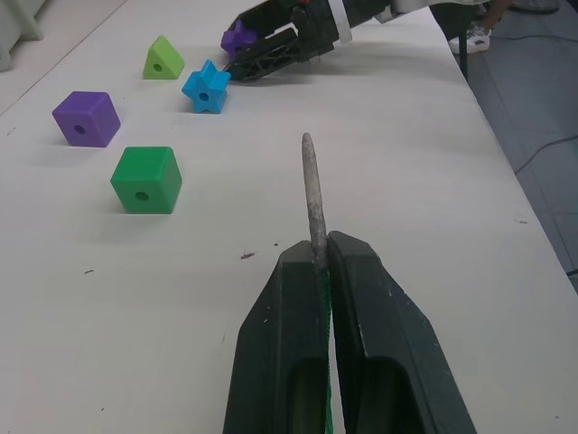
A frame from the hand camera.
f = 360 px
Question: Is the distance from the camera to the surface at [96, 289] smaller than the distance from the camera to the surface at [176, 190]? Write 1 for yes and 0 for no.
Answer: 1

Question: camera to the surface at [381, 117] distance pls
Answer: 11 in

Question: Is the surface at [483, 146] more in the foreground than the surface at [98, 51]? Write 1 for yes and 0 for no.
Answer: 1

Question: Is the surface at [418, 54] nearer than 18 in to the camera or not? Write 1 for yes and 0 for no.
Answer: 1

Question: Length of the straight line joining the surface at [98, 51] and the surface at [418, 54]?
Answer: 13 in

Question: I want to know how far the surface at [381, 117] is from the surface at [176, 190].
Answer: 7 in

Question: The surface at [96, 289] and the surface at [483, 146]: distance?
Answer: 10 in

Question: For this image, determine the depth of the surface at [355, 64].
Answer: 13 in

